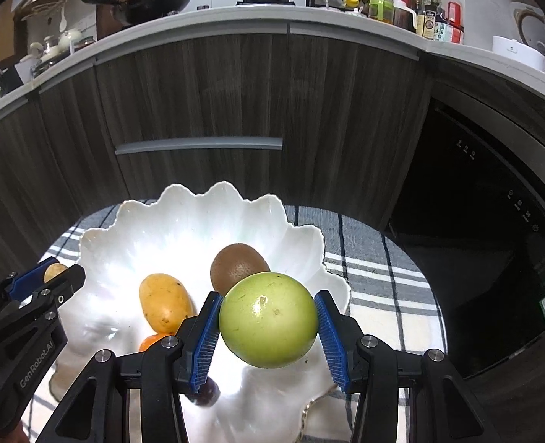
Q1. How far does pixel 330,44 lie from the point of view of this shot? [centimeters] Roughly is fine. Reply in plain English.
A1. Close to 46 cm.

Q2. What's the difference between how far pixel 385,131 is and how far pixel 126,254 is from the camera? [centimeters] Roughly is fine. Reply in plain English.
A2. The gap is 37 cm.

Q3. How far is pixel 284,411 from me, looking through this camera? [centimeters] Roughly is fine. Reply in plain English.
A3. 13 cm from the camera.

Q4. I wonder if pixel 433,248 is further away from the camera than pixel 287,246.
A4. Yes.

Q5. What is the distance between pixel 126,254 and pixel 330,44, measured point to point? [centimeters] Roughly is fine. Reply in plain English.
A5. Best guess: 63 cm.

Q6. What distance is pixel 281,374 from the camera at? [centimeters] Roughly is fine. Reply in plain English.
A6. It's about 17 cm away.

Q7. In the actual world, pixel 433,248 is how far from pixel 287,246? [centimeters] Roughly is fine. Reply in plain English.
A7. The distance is about 51 cm.

